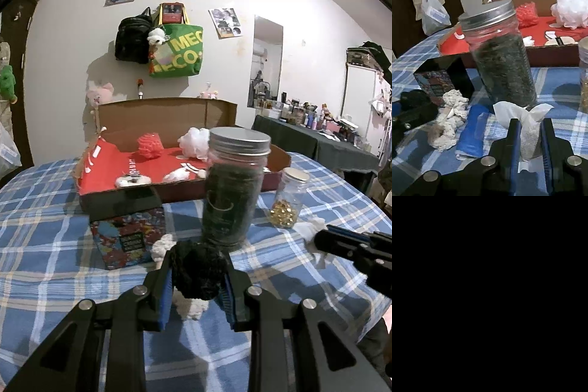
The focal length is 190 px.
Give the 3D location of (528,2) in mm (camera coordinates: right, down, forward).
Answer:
(92, -239, 420)

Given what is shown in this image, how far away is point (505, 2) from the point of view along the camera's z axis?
15.8 cm

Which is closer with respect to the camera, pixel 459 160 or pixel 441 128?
pixel 459 160

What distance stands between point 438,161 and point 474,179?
0.155 meters

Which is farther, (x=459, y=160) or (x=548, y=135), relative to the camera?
(x=459, y=160)

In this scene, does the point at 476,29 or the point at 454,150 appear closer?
the point at 476,29

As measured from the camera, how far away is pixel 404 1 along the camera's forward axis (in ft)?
3.529

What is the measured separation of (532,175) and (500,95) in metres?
0.090

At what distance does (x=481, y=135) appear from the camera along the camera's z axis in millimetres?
209

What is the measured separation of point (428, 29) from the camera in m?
1.224

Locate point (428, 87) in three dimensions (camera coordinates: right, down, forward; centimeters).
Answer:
(-9.3, -1.4, 26.9)

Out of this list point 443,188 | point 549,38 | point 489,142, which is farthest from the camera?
point 549,38

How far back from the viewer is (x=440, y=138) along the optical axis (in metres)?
0.220

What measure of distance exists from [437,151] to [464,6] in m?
1.643

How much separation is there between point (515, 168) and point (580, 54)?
128 mm

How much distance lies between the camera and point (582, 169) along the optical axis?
0.065m

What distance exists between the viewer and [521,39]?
0.179 meters

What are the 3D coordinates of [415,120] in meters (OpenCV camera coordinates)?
(-0.068, 0.021, 0.159)

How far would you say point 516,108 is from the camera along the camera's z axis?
0.438ft

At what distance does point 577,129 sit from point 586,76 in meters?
0.055

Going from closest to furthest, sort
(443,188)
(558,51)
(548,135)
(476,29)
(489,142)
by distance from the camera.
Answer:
(443,188), (548,135), (476,29), (489,142), (558,51)

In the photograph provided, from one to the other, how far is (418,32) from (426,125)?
117.2cm

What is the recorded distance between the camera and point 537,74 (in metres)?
0.267
